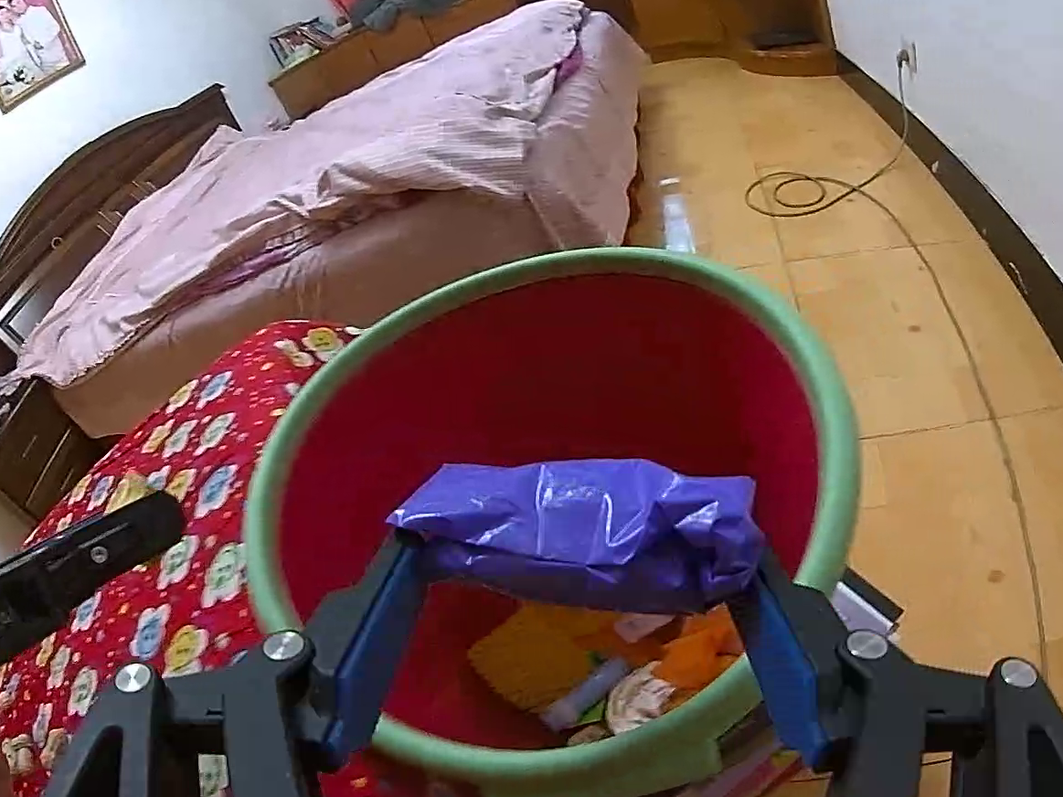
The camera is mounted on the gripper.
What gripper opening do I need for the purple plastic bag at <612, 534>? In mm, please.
30 mm.
